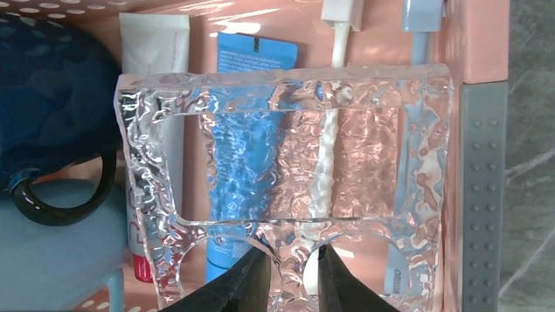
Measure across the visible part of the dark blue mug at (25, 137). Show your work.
True span: about 10.1 cm
Edge pixels: (25, 17), (25, 216)
Span in pixels = 216 - 17 = 199 px
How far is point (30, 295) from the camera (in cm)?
18.1
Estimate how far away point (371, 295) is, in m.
0.090
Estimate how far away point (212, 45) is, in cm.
21.0
